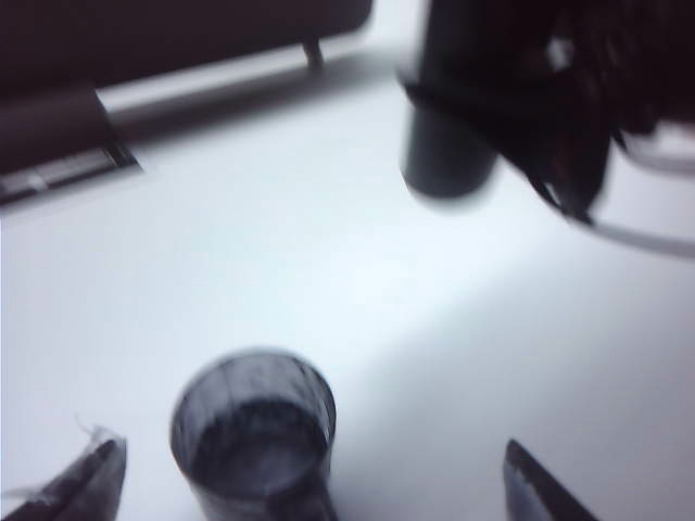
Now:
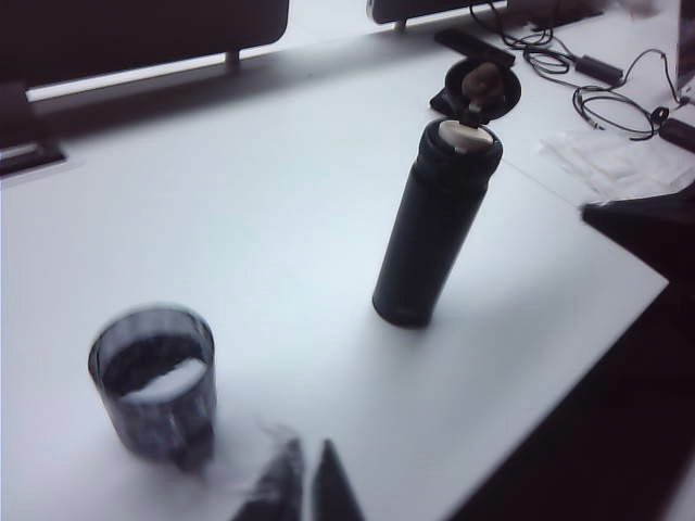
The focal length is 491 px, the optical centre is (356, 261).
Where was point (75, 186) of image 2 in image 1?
[150, 197]
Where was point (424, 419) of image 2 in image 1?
[601, 496]
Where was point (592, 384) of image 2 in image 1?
out of view
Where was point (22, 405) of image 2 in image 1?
hidden
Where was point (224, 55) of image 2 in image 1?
[304, 52]
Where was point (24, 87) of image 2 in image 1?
[94, 86]
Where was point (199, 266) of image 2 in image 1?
[291, 288]
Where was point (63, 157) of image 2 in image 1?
[136, 166]
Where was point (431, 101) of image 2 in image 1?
hidden
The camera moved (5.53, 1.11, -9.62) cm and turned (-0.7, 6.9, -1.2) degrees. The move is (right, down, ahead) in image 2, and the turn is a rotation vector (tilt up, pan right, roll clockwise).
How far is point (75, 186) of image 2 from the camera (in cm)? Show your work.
Same point in image 1: (150, 197)
Lens distortion: small
Without the rotation = (150, 197) rotated by (0.7, -6.9, 1.2) degrees = (78, 182)
Parallax in y = 182 - 186 = -4 px, too small to triangulate
Depth: about 55.6 cm
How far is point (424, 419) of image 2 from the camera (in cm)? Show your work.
Same point in image 1: (601, 496)
Lens distortion: small
Without the rotation = (601, 496) rotated by (0.7, -6.9, 1.2) degrees = (525, 481)
Parallax in x = 525 - 424 = 101 px
Pixels from centre = 525 - 356 = 169 px
Depth = (focal length * move right - pixels from centre * move ahead) / parallax = (491 * 5.53 - 169 * (-9.62)) / 101 = (2715.23 - (-1625.78)) / 101 = 4341.01 / 101 = 43.0 cm
